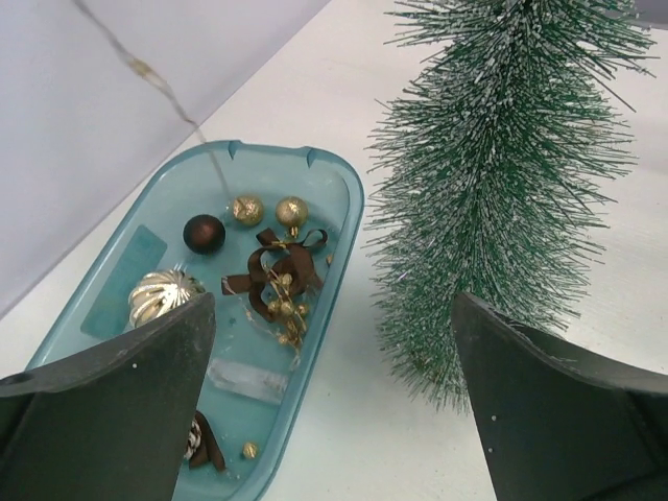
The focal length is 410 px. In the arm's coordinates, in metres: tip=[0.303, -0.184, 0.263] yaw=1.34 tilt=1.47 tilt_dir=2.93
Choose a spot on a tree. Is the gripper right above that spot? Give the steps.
Tree: pixel (495, 145)
Spot straight below the gripper: (390, 430)
Offset right in the picture ≈ 0.071 m
Offset up in the picture ≈ 0.066 m
Picture right, in the arm's axes = (cos(yaw), sin(yaw)) = (cos(1.34), sin(1.34)) = (0.229, 0.973)
Picture up, in the arm's axes = (-sin(yaw), cos(yaw)) = (-0.973, 0.229)
Move = offset right × picture right + offset up × picture up = 0.071 × (0.229, 0.973) + 0.066 × (-0.973, 0.229) = (-0.048, 0.084) m
New position = tip + move = (0.303, -0.184) + (-0.048, 0.084) = (0.255, -0.100) m
Distance to move = √((-0.048)² + 0.084²) = 0.097 m
Lined up (within 0.02 m)? 0.097 ≥ 0.02, so no
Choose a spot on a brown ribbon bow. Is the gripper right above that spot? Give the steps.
Brown ribbon bow: pixel (295, 265)
Spot straight below the gripper: (390, 430)
Offset right in the picture ≈ -0.087 m
Offset up in the picture ≈ 0.164 m
Picture right, in the arm's axes = (cos(yaw), sin(yaw)) = (cos(1.34), sin(1.34)) = (0.229, 0.973)
Picture up, in the arm's axes = (-sin(yaw), cos(yaw)) = (-0.973, 0.229)
Move = offset right × picture right + offset up × picture up = -0.087 × (0.229, 0.973) + 0.164 × (-0.973, 0.229) = (-0.179, -0.047) m
New position = tip + move = (0.303, -0.184) + (-0.179, -0.047) = (0.124, -0.231) m
Distance to move = √((-0.179)² + (-0.047)²) = 0.185 m
Lined up (within 0.02 m)? 0.185 ≥ 0.02, so no
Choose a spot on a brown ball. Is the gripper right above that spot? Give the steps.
Brown ball: pixel (205, 230)
Spot straight below the gripper: (390, 430)
Offset right in the picture ≈ -0.192 m
Offset up in the picture ≈ 0.212 m
Picture right, in the arm's axes = (cos(yaw), sin(yaw)) = (cos(1.34), sin(1.34)) = (0.229, 0.973)
Picture up, in the arm's axes = (-sin(yaw), cos(yaw)) = (-0.973, 0.229)
Move = offset right × picture right + offset up × picture up = -0.192 × (0.229, 0.973) + 0.212 × (-0.973, 0.229) = (-0.250, -0.138) m
New position = tip + move = (0.303, -0.184) + (-0.250, -0.138) = (0.053, -0.322) m
Distance to move = √((-0.250)² + (-0.138)²) = 0.286 m
Lined up (within 0.02 m)? 0.286 ≥ 0.02, so no
